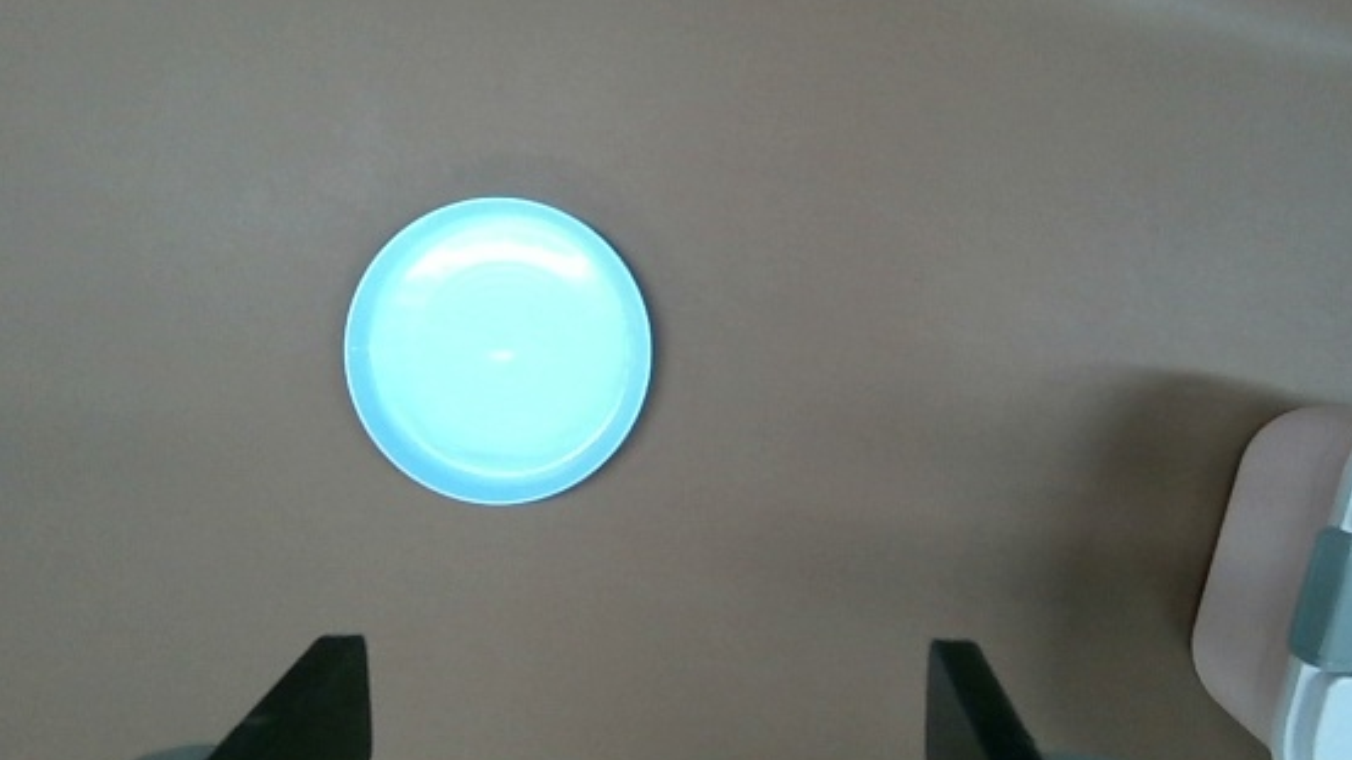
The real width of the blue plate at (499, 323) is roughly 18.5 centimetres.
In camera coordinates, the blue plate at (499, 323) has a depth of 58.1 centimetres.
